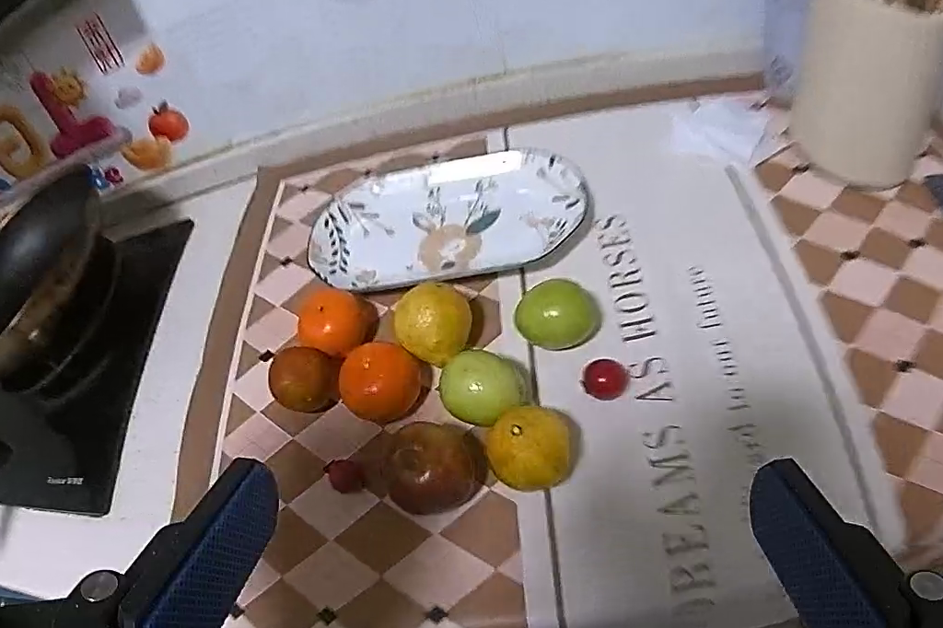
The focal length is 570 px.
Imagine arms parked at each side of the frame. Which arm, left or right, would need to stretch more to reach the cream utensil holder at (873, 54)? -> left
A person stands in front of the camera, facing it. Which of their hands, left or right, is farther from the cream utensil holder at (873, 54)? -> right
